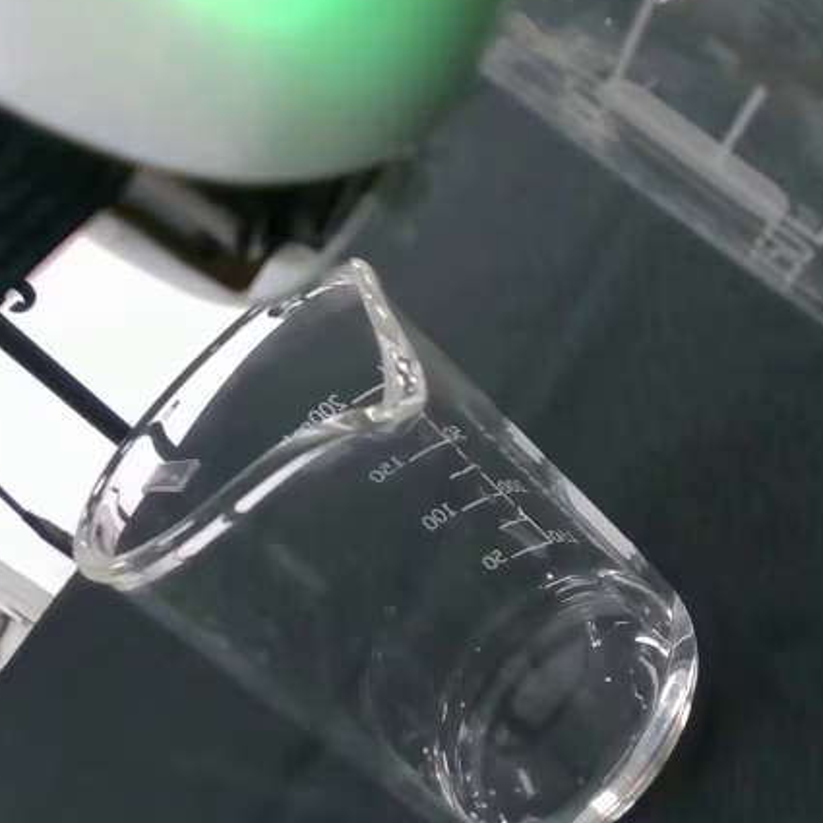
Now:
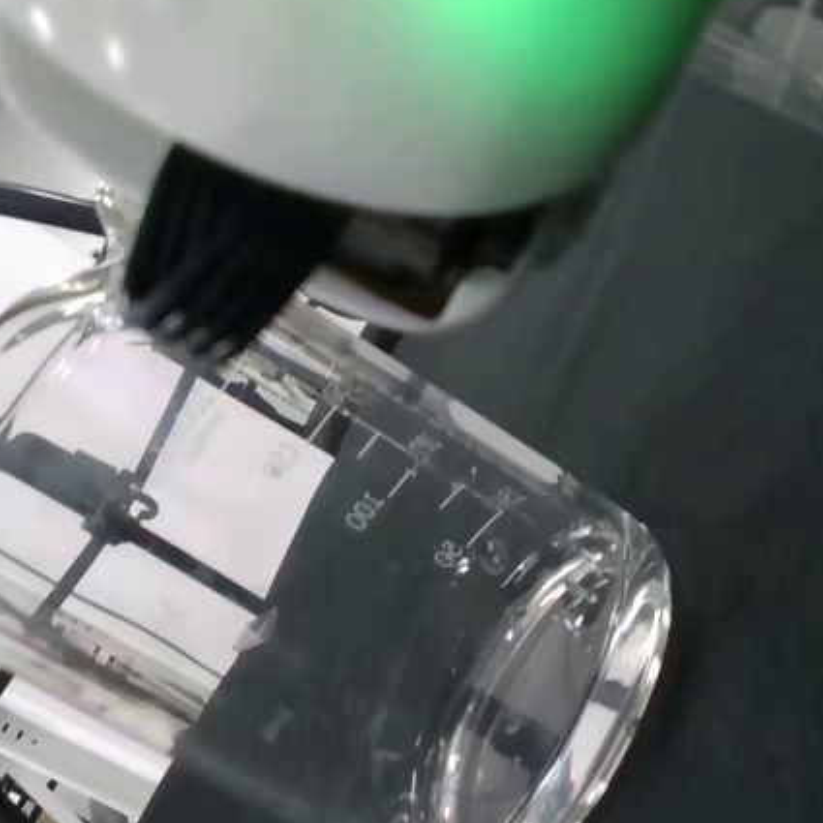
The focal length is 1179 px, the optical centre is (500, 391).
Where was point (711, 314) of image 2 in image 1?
[737, 387]
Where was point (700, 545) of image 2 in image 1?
[726, 617]
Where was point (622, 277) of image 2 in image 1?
[632, 288]
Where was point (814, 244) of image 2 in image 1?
out of view
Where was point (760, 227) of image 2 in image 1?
[791, 320]
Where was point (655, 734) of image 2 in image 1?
[682, 773]
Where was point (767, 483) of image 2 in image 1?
[795, 589]
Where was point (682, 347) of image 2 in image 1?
[705, 406]
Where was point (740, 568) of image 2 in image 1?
[767, 658]
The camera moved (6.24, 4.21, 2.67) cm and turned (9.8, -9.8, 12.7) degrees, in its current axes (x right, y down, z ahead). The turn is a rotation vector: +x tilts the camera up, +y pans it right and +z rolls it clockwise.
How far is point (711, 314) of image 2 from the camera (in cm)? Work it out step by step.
In image 1: (737, 387)
Lens distortion: small
With the camera's turn undone = (737, 387) rotated by (-9.8, 9.8, -12.7) degrees = (975, 515)
Parallax in x = 975 - 711 = 264 px
Pixels from centre = 975 - 500 = 475 px
Depth = (focal length * move right - pixels from centre * move ahead) / parallax = (1179 * 6.24 - 475 * 2.67) / 264 = (7356.96 - 1268.25) / 264 = 6088.71 / 264 = 23.1 cm
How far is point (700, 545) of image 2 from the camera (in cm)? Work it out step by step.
In image 1: (726, 617)
Lens distortion: small
With the camera's turn undone = (726, 617) rotated by (-9.8, 9.8, -12.7) degrees = (1033, 767)
Parallax in x = 1033 - 700 = 333 px
Pixels from centre = 1033 - 500 = 533 px
Depth = (focal length * move right - pixels from centre * move ahead) / parallax = (1179 * 6.24 - 533 * 2.67) / 333 = (7356.96 - 1423.11) / 333 = 5933.85 / 333 = 17.8 cm
